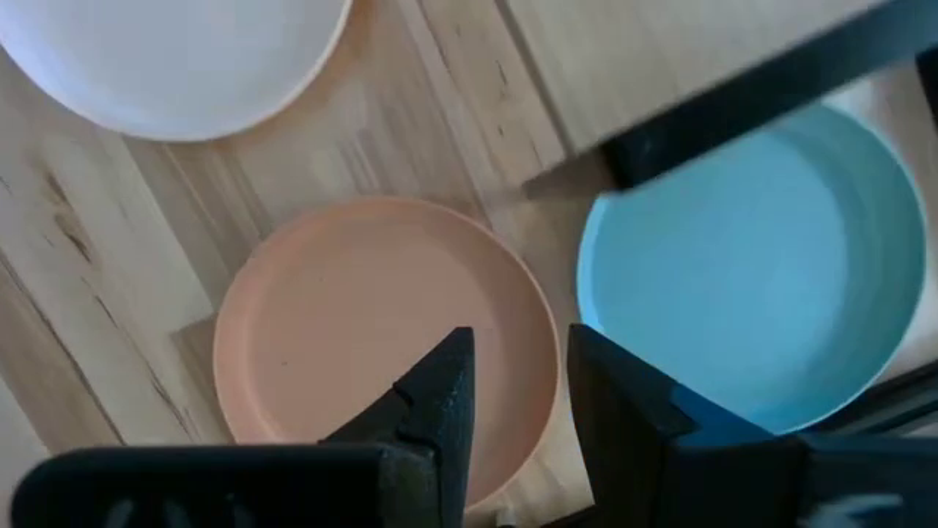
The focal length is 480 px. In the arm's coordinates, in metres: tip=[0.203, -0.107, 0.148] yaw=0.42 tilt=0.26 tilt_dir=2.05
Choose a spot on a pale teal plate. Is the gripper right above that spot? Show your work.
Pale teal plate: pixel (751, 272)
Where the gripper would land: (502, 269)
Offset right in the picture ≈ 0.143 m
Offset up in the picture ≈ -0.001 m
Picture right, in the arm's axes = (cos(yaw), sin(yaw)) = (cos(0.42), sin(0.42)) = (0.913, 0.408)
Picture up, in the arm's axes = (-sin(yaw), cos(yaw)) = (-0.408, 0.913)
Move = offset right * picture right + offset up * picture up = 0.143 * (0.913, 0.408) + (-0.001) * (-0.408, 0.913) = (0.131, 0.057) m
Goal = tip + move = (0.203, -0.107) + (0.131, 0.057) = (0.334, -0.050) m
Length of the move = sqrt(0.131^2 + 0.057^2) = 0.143 m
Lined up (within 0.02 m)? 0.143 >= 0.02, so no
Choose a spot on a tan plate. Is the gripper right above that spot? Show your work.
Tan plate: pixel (383, 272)
Where the gripper would land: (502, 269)
Offset right in the picture ≈ -0.068 m
Offset up in the picture ≈ -0.003 m
Picture right, in the arm's axes = (cos(yaw), sin(yaw)) = (cos(0.42), sin(0.42)) = (0.913, 0.408)
Picture up, in the arm's axes = (-sin(yaw), cos(yaw)) = (-0.408, 0.913)
Move = offset right * picture right + offset up * picture up = -0.068 * (0.913, 0.408) + (-0.003) * (-0.408, 0.913) = (-0.061, -0.030) m
Goal = tip + move = (0.203, -0.107) + (-0.061, -0.030) = (0.142, -0.137) m
Length of the move = sqrt((-0.061)^2 + (-0.030)^2) = 0.068 m
Lined up (within 0.02 m)? 0.068 >= 0.02, so no
